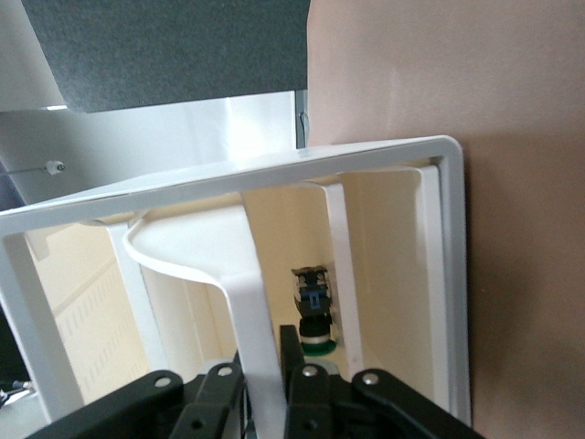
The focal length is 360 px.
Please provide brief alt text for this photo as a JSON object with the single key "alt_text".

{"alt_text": "A black robotic gripper in front of an open pale container with a small dark object inside"}

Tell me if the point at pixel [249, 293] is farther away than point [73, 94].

no

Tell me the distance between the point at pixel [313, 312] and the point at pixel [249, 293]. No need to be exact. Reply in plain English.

It comes to 21 cm.

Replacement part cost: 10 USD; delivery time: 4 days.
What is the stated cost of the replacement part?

10 USD

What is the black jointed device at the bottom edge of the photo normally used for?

It is normally used for grasping and holding objects.

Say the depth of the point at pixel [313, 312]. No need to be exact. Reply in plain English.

Approximately 32 cm.

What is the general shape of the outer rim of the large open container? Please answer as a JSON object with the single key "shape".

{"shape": "rectangular with rounded corners"}

